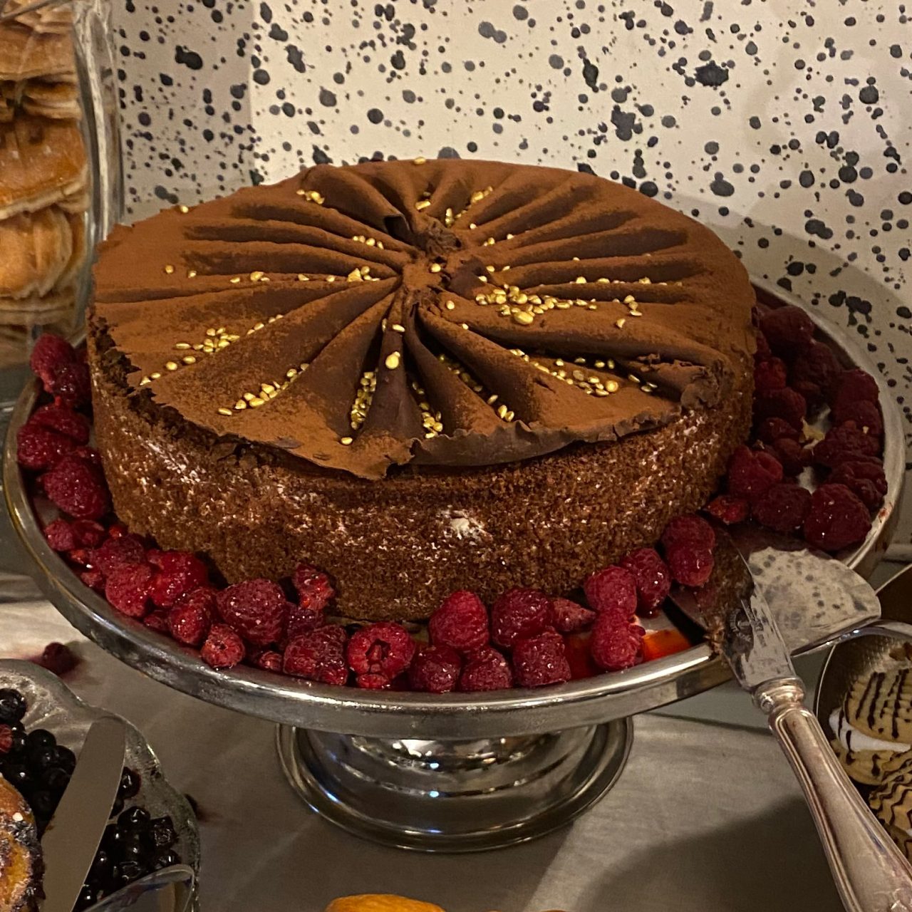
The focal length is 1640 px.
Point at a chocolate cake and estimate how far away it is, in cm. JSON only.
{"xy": [417, 377], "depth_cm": 59.2}
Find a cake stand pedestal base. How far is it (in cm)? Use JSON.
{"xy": [454, 784], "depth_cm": 66.1}
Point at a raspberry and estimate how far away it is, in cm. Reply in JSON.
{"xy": [650, 578], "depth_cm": 57.0}
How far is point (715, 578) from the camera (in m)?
0.574
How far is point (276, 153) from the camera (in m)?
0.794
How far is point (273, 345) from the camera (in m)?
0.591
